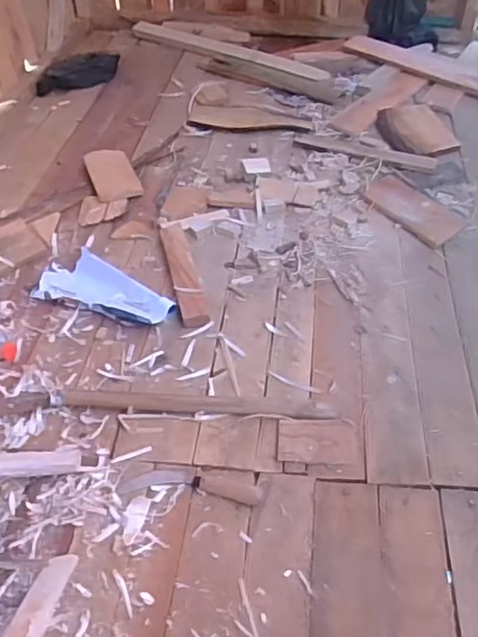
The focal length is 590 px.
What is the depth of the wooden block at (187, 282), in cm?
113.7
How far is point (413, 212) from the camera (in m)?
1.300
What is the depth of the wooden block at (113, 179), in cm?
134.9
